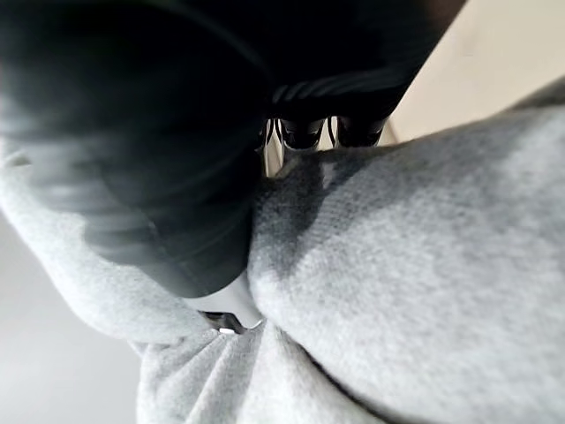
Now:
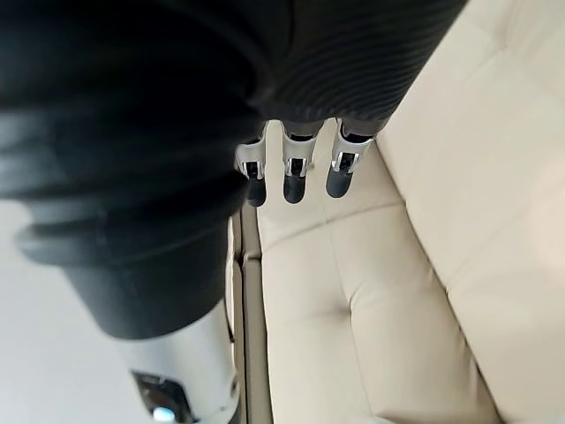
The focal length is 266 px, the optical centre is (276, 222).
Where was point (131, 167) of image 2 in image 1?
on the gripper
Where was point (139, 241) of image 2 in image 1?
on the gripper
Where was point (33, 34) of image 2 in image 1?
on the gripper
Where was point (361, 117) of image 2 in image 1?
on the gripper
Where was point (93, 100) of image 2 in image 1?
on the gripper
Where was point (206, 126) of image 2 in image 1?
on the gripper
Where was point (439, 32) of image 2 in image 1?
on the gripper
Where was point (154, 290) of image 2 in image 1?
on the gripper
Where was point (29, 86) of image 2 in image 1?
on the gripper
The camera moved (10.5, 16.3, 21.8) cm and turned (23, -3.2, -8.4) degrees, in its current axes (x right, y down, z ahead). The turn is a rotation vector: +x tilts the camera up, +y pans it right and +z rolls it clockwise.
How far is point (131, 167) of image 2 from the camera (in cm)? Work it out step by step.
Match in image 1: it moves with the camera, so can't triangulate
Depth by eye ~ 4.0 cm
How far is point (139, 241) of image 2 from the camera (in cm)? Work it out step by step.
Match in image 1: it moves with the camera, so can't triangulate
Depth by eye ~ 4.7 cm
